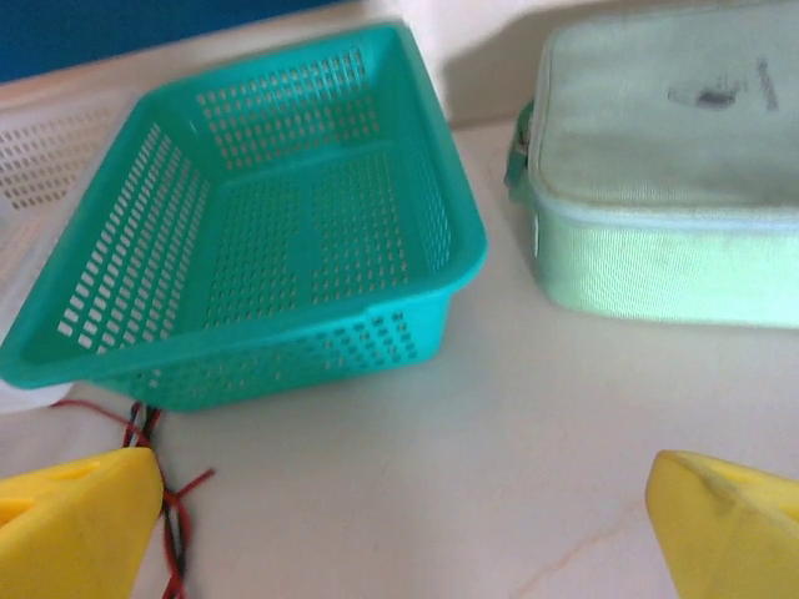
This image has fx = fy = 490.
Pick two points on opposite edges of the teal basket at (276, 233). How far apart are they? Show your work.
Physical size ≈ 25.9 cm
Edges: (40, 276), (464, 178)
Size in pixels = √((464 - 40)² + (276 - 178)²) = 435 px
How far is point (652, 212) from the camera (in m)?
0.247
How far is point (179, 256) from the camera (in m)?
0.412
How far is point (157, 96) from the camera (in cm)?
46.0
